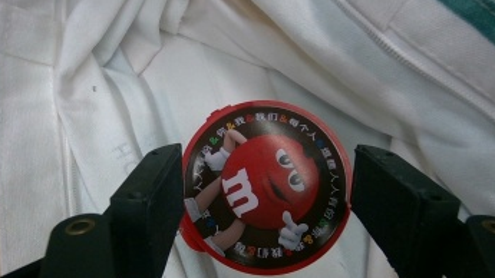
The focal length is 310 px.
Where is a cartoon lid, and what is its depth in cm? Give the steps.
Pixel: (266, 165)
Edge pixels: (263, 274), (270, 102)
Size in the image = sqrt((270 - 263)**2 + (274 - 102)**2) = 172 px
Physical size ~ 6.2 cm
Distance = focal length * physical size / size in the image = 310 * 6.2 / 172 = 11.2 cm
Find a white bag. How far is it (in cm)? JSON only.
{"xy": [399, 53], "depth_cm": 12.3}
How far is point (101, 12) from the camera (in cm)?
17.3
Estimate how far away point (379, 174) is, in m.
0.083
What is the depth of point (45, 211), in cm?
15.6
